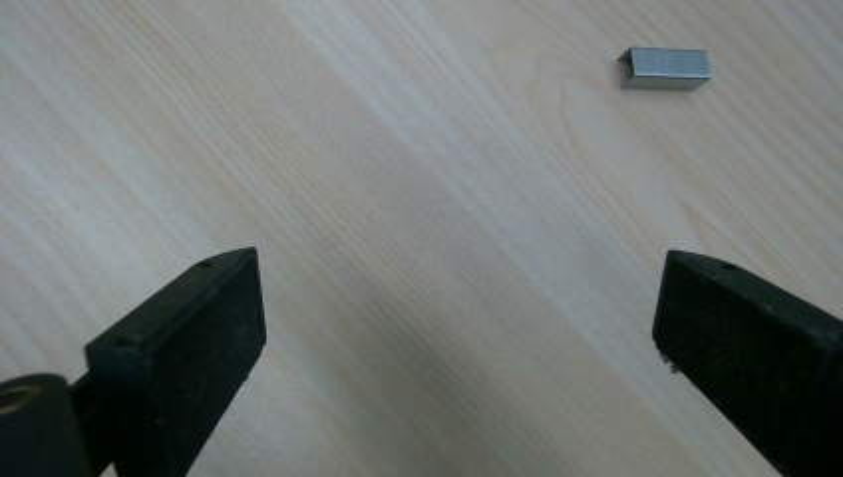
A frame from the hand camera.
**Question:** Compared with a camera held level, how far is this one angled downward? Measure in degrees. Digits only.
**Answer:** 77

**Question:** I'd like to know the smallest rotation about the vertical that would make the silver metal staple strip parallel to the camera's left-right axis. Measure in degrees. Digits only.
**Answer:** 2

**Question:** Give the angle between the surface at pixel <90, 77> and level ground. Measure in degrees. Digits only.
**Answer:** 0

